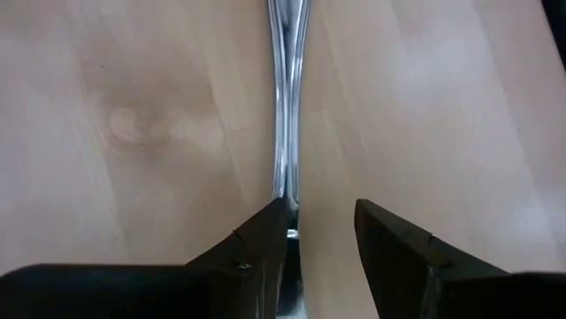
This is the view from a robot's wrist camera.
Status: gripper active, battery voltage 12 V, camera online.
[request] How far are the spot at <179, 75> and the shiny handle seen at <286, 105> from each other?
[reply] 1.7 inches
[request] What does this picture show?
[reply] A shiny metal utensil lies on a light wooden surface, with the black fingers of a gripper at the bottom of the view.
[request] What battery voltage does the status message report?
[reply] The reported battery voltage is 12 V.
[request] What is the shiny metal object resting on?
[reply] The shiny metal object is on a light wooden surface.
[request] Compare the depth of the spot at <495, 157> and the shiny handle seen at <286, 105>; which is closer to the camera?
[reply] the shiny handle seen at <286, 105>
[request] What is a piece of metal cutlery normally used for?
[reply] Eating or serving food
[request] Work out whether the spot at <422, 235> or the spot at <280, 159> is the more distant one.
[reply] the spot at <280, 159>
